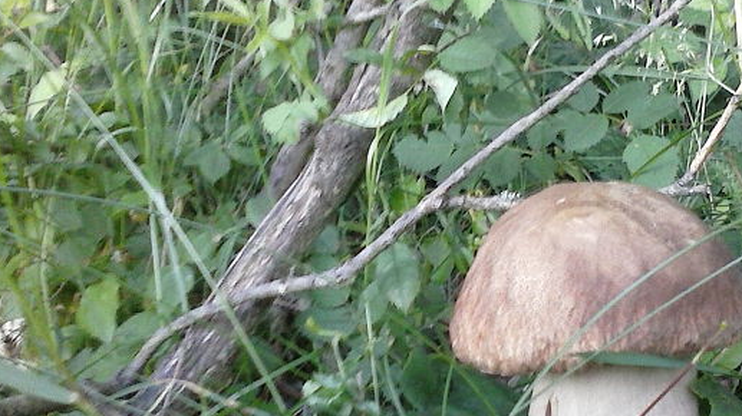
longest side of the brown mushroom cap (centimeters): 9.9
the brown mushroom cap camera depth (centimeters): 44.5
